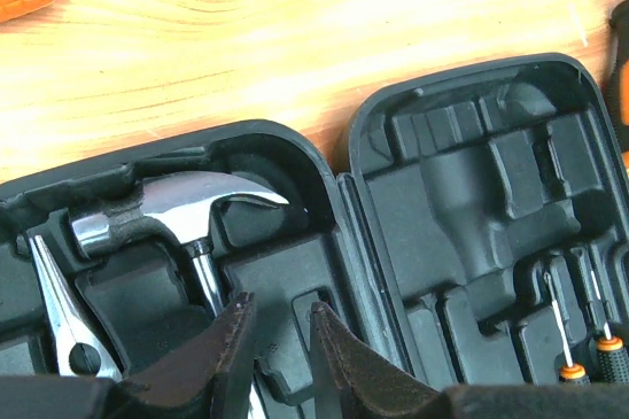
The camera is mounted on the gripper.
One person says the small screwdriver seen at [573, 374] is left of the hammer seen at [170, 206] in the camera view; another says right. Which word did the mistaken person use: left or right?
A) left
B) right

A

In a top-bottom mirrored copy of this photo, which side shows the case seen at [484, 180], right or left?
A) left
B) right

B

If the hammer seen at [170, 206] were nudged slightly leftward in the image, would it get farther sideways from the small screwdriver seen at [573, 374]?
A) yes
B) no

A

